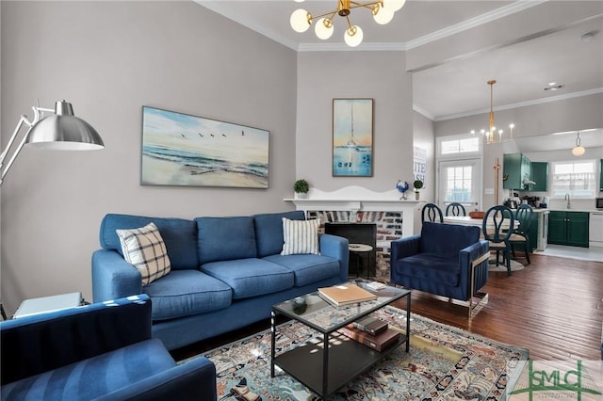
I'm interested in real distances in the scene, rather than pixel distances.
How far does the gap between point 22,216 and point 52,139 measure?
1.06 meters

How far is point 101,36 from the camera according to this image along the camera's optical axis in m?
2.42

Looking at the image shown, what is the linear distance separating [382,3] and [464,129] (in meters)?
5.47

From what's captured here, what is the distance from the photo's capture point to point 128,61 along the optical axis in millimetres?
2562

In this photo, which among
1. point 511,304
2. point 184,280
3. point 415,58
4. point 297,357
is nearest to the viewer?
point 297,357

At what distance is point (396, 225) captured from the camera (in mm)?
3939

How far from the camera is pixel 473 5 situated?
309 centimetres

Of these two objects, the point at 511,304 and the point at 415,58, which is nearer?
the point at 511,304

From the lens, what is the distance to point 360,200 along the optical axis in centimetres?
388

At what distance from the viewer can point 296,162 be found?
3.99 m

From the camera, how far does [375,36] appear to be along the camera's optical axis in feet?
12.2

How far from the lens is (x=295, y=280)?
254 cm

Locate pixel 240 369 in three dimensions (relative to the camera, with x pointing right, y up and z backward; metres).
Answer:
(-0.38, -1.05, -1.86)

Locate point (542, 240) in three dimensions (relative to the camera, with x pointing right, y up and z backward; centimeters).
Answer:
(479, -80, -596)

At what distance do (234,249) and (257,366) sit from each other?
3.88ft

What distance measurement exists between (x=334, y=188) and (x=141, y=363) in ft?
10.1

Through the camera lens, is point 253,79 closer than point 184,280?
No

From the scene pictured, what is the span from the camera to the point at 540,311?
9.43 feet

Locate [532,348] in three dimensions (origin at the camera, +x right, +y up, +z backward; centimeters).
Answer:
(167, -107, -216)

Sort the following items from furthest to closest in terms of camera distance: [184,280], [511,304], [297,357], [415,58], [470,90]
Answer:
1. [470,90]
2. [415,58]
3. [511,304]
4. [184,280]
5. [297,357]

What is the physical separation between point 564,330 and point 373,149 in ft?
8.55

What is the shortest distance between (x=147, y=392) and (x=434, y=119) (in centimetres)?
737

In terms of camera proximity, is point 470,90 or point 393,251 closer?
point 393,251
